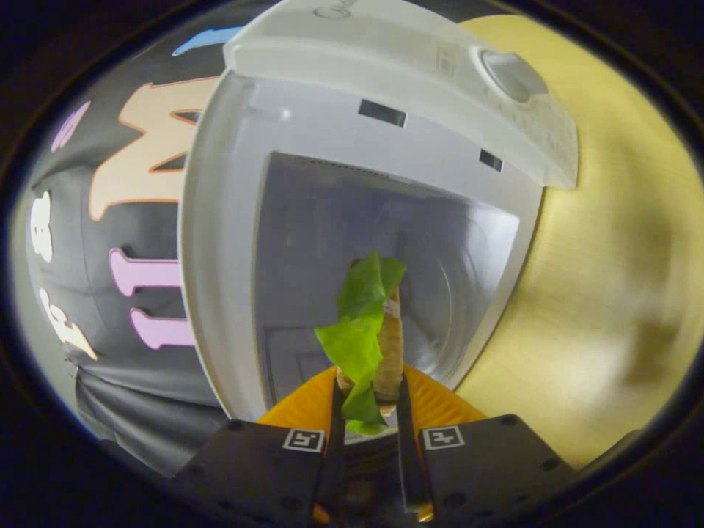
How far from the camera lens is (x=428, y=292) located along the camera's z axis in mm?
228

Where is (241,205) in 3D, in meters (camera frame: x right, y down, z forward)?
(-0.044, -0.026, 0.083)

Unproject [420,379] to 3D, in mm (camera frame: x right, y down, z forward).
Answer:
(36, 70, 107)

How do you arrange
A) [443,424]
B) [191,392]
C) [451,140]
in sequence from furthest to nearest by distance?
[191,392], [451,140], [443,424]

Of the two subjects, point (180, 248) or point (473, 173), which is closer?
point (180, 248)

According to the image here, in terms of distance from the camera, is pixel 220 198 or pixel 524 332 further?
pixel 524 332

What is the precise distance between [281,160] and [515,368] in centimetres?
26.3

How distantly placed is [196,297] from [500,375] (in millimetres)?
264

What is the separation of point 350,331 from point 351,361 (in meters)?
0.02

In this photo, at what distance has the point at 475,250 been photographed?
185 mm

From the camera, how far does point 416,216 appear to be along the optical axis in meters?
0.25

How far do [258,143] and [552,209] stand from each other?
22.8cm

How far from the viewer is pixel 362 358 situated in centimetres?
9.9

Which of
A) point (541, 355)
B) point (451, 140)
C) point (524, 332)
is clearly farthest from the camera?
point (524, 332)

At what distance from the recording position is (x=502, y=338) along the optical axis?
187 millimetres

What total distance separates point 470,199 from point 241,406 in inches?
8.45

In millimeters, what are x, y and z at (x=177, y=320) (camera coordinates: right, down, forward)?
(-425, 147, 431)

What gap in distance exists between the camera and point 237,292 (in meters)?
0.10

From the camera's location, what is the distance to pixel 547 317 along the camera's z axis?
0.15 m

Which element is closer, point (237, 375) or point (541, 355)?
point (237, 375)

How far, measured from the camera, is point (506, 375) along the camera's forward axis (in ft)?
0.56

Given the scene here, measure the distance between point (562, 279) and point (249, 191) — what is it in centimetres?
22.9

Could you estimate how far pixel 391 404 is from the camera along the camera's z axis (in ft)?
0.32
